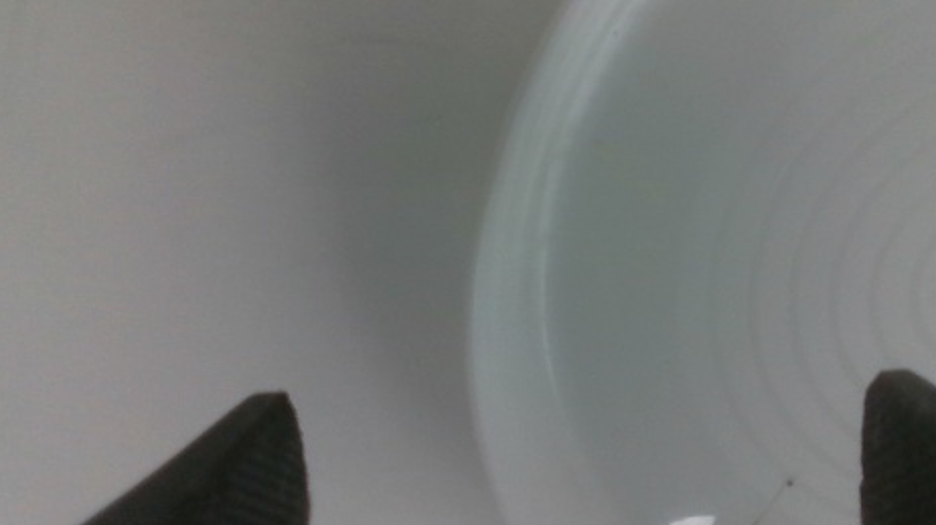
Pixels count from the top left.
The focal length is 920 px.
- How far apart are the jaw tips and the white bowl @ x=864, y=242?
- 2.5 in
